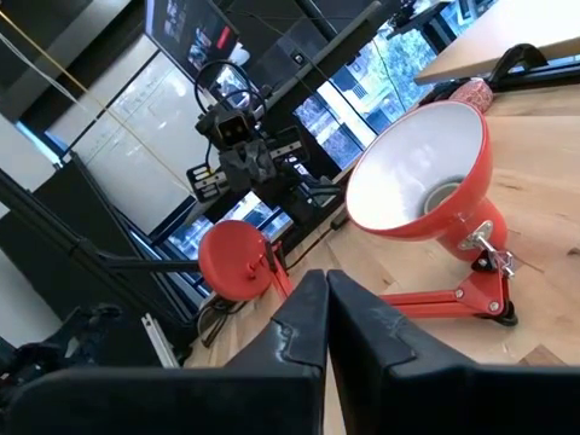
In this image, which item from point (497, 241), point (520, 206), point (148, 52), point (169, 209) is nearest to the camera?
point (497, 241)

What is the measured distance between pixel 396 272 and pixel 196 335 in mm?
525

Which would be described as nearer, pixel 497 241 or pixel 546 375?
pixel 546 375

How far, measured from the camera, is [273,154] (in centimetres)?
59.9

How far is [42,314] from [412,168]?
96.61 inches

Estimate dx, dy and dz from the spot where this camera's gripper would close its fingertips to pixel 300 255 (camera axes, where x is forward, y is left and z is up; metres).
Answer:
(0.603, -0.008, -0.051)

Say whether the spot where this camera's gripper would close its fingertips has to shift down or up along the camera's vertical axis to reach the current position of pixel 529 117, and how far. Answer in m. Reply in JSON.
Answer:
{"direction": "up", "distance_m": 0.143}

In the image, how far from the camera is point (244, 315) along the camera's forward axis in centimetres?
69.0

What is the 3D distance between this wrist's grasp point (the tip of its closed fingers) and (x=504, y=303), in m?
0.232

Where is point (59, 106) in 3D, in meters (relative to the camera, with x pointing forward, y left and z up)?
(2.655, 1.580, 0.759)

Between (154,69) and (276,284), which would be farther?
(154,69)

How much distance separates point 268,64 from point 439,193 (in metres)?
2.006

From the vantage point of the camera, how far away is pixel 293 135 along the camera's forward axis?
1.970 ft

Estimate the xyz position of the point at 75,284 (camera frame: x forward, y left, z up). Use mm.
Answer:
(2085, 1156, -361)

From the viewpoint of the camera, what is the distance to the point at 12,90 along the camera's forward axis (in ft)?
8.388

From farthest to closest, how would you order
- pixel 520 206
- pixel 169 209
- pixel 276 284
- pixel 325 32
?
1. pixel 169 209
2. pixel 325 32
3. pixel 276 284
4. pixel 520 206

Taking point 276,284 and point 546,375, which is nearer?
point 546,375

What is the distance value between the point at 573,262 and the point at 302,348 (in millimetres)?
305

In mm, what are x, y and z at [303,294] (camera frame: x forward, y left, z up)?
(87, -3, -17)

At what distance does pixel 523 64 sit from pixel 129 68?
267.2 centimetres

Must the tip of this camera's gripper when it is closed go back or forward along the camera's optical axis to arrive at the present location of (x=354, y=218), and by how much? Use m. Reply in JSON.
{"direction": "forward", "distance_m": 0.212}

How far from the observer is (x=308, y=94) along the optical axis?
1.064 metres

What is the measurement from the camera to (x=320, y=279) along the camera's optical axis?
0.097 metres

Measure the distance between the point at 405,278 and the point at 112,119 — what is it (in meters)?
2.806

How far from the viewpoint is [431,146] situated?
0.333m

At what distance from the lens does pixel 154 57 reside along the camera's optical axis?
269.2 cm

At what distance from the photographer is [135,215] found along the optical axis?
292.0 cm
